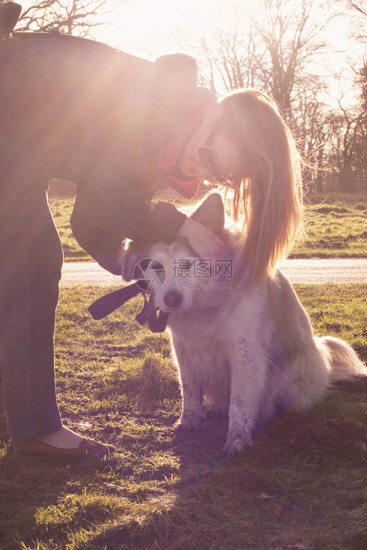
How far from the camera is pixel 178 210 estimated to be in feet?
9.34

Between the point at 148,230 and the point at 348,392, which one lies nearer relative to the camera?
the point at 148,230

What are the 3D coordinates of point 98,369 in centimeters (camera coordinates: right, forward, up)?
(-84, 429, -94)

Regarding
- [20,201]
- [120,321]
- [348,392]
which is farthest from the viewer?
[120,321]

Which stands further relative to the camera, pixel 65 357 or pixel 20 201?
pixel 65 357

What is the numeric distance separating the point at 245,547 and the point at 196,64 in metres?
2.73

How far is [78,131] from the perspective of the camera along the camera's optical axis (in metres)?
2.38

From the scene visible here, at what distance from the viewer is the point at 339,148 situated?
87.9ft

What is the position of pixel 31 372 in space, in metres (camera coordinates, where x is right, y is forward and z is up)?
(-0.90, 2.57, -0.58)

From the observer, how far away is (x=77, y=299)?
277 inches

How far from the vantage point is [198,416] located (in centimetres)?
326

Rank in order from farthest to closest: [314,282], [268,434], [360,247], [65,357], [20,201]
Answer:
1. [360,247]
2. [314,282]
3. [65,357]
4. [268,434]
5. [20,201]

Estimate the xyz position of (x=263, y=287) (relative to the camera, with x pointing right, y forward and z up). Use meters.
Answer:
(0.58, 3.11, -0.09)

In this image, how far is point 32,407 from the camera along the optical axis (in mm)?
2607

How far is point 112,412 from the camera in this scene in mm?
3482

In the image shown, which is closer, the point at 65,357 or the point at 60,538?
the point at 60,538

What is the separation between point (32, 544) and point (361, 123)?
28.6m

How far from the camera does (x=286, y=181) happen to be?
2574 mm

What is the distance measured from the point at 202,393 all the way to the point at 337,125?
26.5 m

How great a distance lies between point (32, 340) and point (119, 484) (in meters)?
0.99

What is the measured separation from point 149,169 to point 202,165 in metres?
0.33

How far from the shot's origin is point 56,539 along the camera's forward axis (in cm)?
208

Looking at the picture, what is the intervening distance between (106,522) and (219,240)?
5.51 feet
